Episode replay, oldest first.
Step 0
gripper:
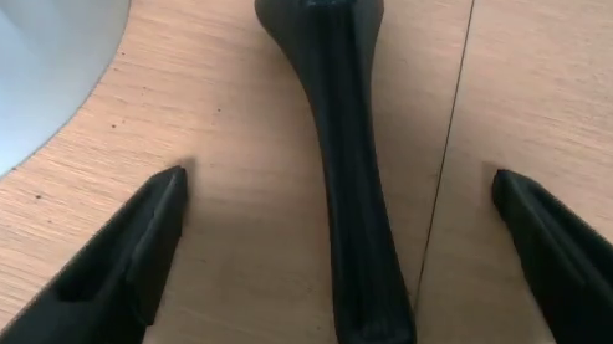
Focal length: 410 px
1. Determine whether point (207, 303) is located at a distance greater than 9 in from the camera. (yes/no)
no
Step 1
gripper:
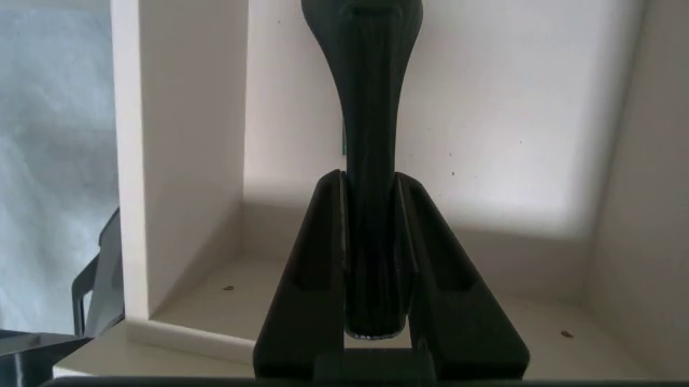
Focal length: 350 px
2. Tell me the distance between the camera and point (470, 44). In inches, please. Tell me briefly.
Looking through the camera, point (470, 44) is about 10.9 in away.
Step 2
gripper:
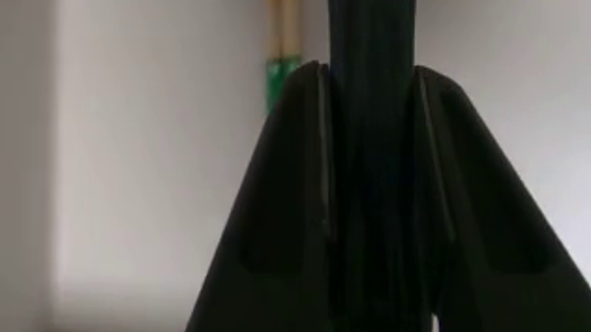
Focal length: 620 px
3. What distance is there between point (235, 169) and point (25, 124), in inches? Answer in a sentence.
The direct distance between point (235, 169) and point (25, 124) works out to 3.3 in.
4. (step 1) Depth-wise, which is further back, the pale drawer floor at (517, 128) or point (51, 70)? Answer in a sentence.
Of the pale drawer floor at (517, 128) and point (51, 70), the one with the larger depth is point (51, 70).
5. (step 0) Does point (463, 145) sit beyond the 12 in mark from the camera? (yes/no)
no
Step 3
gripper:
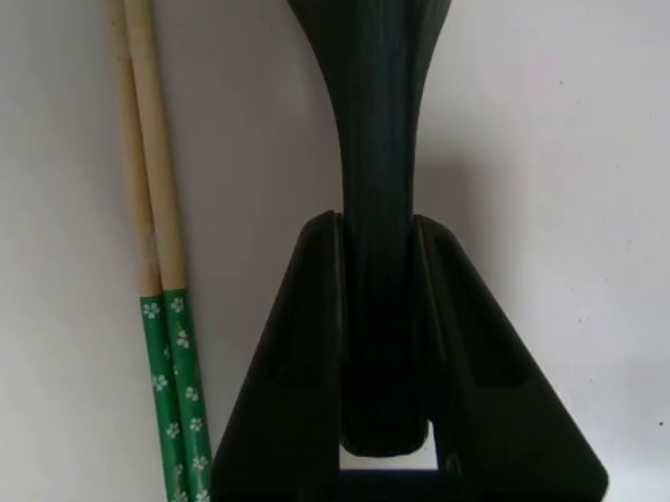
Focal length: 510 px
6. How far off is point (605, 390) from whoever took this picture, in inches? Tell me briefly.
The range from the camera to point (605, 390) is 5.6 in.
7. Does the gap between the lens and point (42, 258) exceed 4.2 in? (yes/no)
yes
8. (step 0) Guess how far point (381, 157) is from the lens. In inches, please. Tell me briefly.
The camera sees point (381, 157) at a depth of 5.4 in.
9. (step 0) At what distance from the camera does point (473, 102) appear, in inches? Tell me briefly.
The distance between the lens and point (473, 102) is 5.5 in.
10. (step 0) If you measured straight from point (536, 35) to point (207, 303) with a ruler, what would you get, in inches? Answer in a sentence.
The direct distance between point (536, 35) and point (207, 303) works out to 5.8 in.
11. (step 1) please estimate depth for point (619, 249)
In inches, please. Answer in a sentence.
The estimated depth of point (619, 249) from the camera is 9.4 in.
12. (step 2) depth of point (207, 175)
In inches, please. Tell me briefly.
From the lens, point (207, 175) is about 10.0 in away.
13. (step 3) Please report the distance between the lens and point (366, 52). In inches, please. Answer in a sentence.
By my estimate, point (366, 52) is 4.1 in from the camera.
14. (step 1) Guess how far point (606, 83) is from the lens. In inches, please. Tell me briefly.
Point (606, 83) appears at a camera distance of 10.4 in.
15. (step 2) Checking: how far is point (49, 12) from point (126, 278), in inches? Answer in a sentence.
A string stretched from point (49, 12) to point (126, 278) would measure 4.6 in.
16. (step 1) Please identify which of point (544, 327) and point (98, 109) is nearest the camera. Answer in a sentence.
Between point (544, 327) and point (98, 109), the one more in the foreground is point (544, 327).
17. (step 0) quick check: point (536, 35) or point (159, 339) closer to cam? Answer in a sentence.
Of point (536, 35) and point (159, 339), the one in front from the camera's view is point (159, 339).
